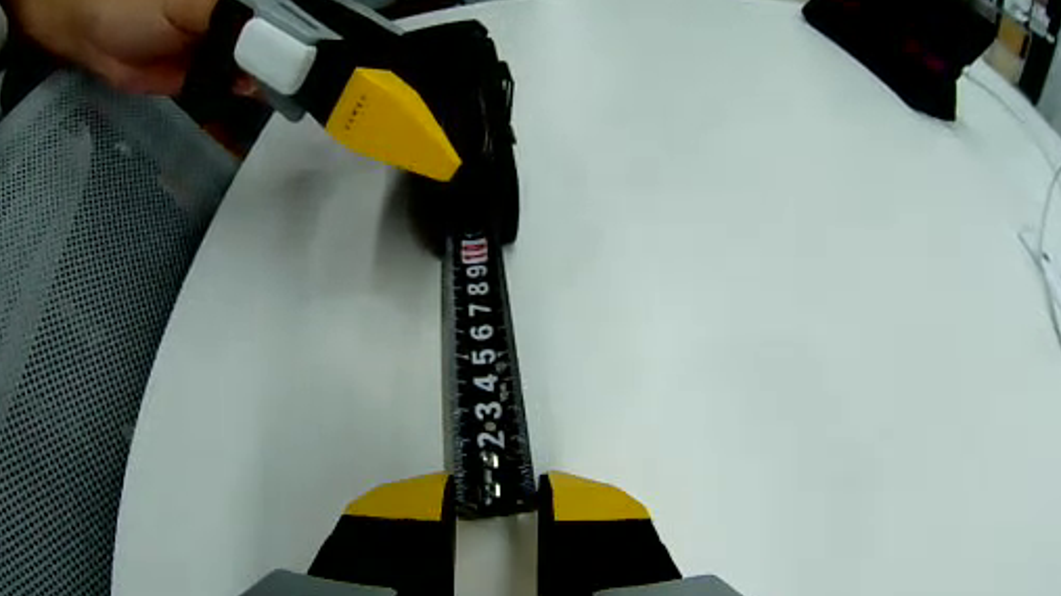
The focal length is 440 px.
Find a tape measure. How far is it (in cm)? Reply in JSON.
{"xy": [488, 463], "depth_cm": 11.6}
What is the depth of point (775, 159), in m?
0.219
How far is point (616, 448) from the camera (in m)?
0.136
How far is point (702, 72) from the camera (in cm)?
29.2
